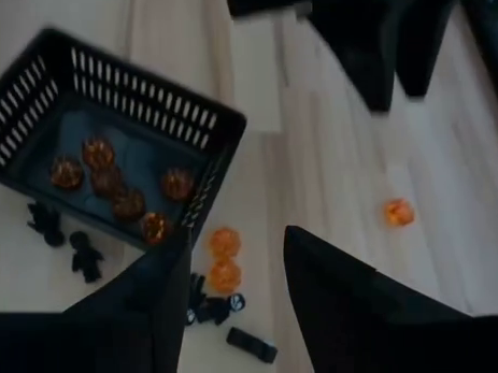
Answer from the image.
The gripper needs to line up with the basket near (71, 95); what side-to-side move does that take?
115 millimeters to the left
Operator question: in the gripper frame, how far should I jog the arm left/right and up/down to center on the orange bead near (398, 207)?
152 millimeters to the right, then 67 millimeters down
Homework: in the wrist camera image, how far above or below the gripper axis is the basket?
23 millimeters up
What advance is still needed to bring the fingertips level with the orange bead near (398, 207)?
168 millimeters
